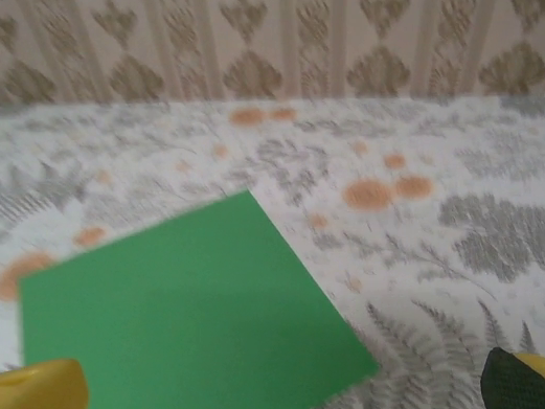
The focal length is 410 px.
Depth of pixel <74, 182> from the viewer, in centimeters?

40.3 cm

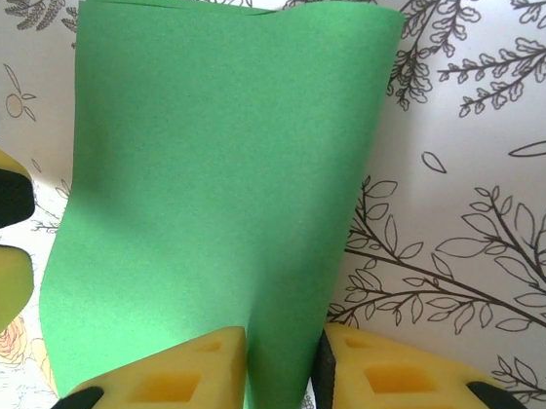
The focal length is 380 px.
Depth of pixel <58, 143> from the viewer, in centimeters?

12.2 cm

